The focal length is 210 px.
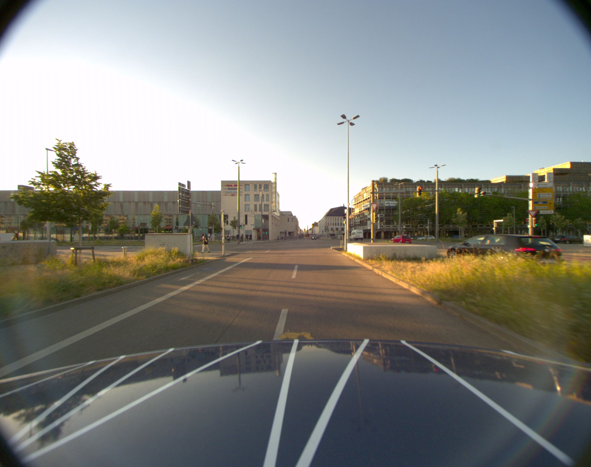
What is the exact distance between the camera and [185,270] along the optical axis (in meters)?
9.67

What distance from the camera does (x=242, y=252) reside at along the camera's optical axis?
20.4 meters

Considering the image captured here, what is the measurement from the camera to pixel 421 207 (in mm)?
65804

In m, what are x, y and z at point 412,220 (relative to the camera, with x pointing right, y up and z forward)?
(44.33, 5.96, 79.33)

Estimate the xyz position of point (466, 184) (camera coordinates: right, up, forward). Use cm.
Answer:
(6307, 1892, 7703)

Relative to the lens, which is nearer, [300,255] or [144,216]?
[300,255]

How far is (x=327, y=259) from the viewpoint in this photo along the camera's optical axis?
509 inches

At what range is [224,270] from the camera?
32.5ft

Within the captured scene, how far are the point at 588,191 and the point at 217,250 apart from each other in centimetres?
12067

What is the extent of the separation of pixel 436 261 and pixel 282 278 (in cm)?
784

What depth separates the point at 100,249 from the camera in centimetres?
2743

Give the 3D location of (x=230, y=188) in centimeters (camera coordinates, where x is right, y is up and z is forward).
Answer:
(-2315, 1631, 7245)

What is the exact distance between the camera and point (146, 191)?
7175cm

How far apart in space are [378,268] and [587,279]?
518cm

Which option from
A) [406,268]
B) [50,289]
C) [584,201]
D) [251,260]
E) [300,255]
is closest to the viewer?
[50,289]

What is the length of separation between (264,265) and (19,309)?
7.72m

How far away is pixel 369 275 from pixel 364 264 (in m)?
1.92

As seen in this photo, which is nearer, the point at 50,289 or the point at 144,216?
the point at 50,289

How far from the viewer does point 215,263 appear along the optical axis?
1237 cm

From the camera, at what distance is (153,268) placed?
889 centimetres

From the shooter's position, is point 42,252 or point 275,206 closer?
point 42,252

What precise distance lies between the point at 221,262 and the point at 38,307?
8.33 metres

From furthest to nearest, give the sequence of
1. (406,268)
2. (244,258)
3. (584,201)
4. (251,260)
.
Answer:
(584,201) → (244,258) → (251,260) → (406,268)
